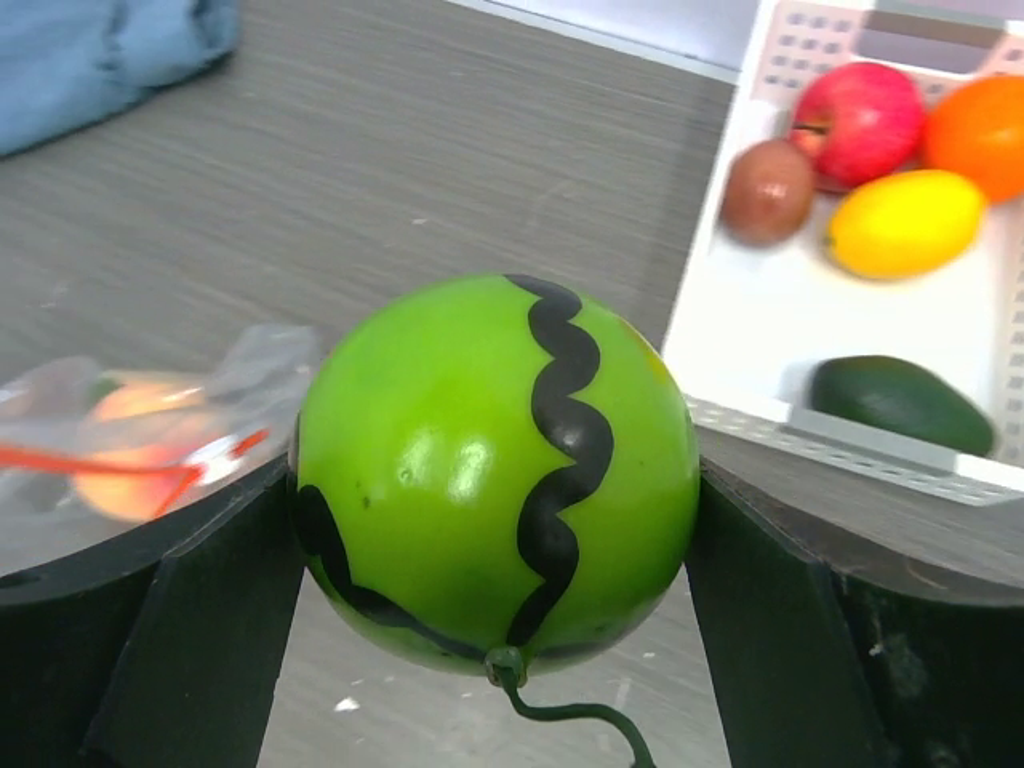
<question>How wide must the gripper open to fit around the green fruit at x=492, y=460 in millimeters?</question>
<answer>around 72 millimetres</answer>
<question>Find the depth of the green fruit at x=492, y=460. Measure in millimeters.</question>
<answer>around 95 millimetres</answer>
